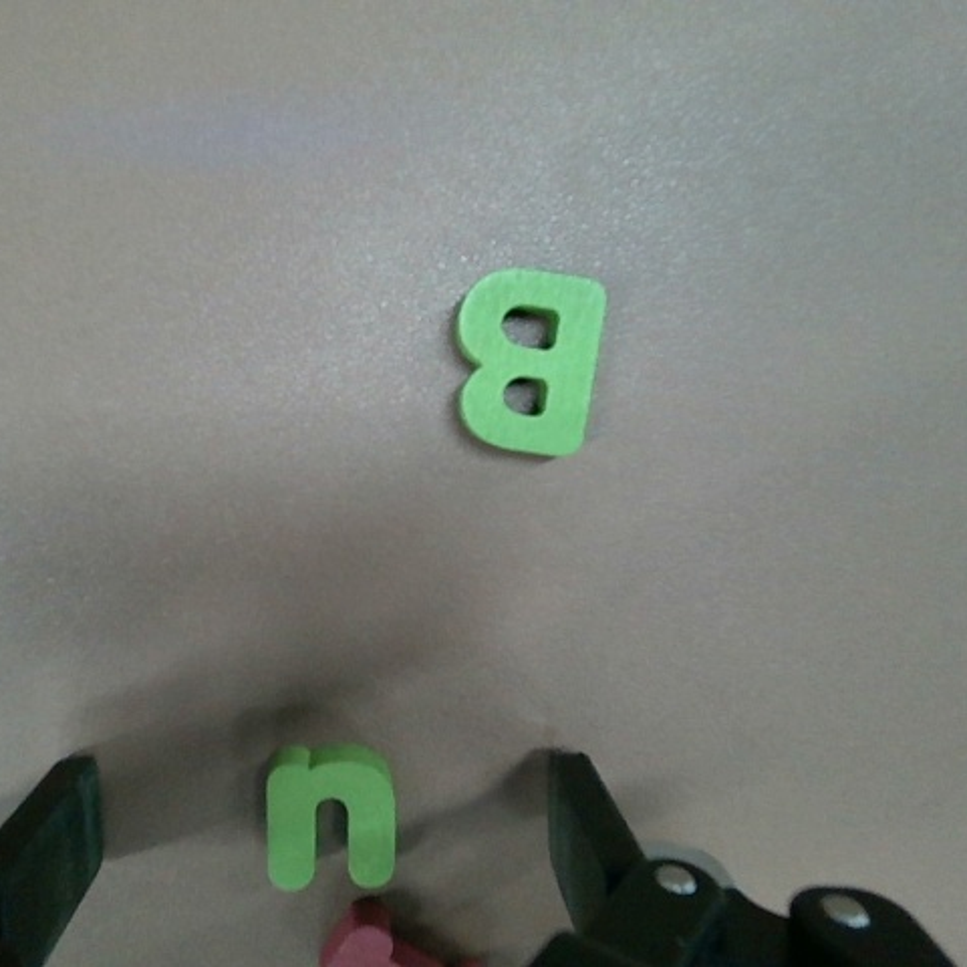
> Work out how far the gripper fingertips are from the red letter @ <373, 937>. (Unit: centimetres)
approx 3.4 centimetres
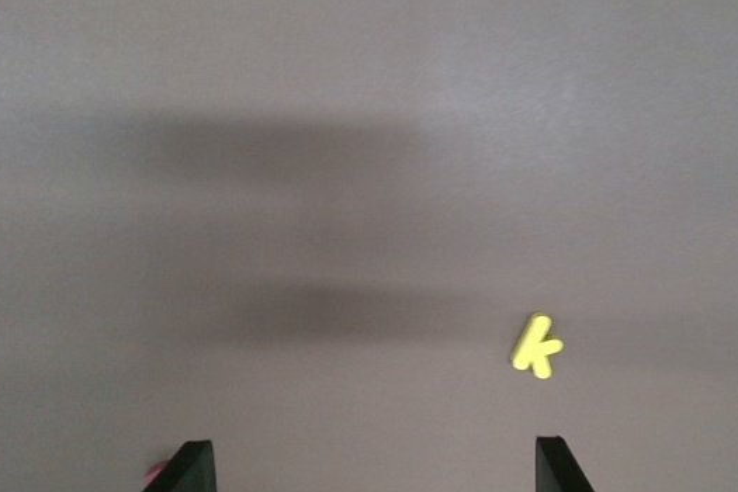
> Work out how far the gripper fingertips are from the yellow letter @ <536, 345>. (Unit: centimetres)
approx 15.5 centimetres
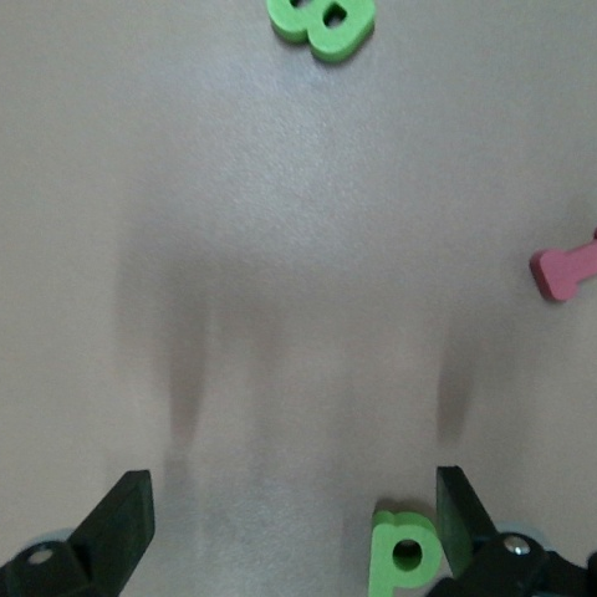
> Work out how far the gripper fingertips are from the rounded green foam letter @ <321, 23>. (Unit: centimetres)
approx 14.7 centimetres
